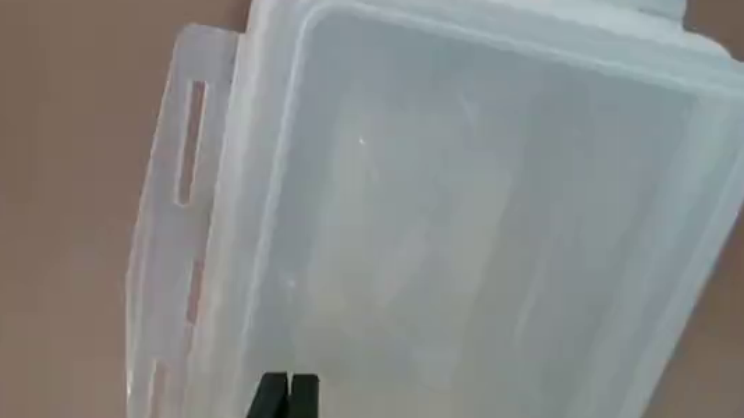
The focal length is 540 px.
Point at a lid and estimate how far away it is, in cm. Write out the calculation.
Position in the image: (489, 165)
Edges: (155, 144), (720, 247)
Size in pixels = √((720 − 155)² + (247 − 144)²) = 574 px
Actual size ≈ 27.9 cm
Distance from the camera = focal length × actual size / size in pixels = 540 × 27.9 / 574 = 26.2 cm
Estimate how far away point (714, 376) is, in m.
0.334
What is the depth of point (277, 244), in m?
0.271
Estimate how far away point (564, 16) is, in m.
0.148
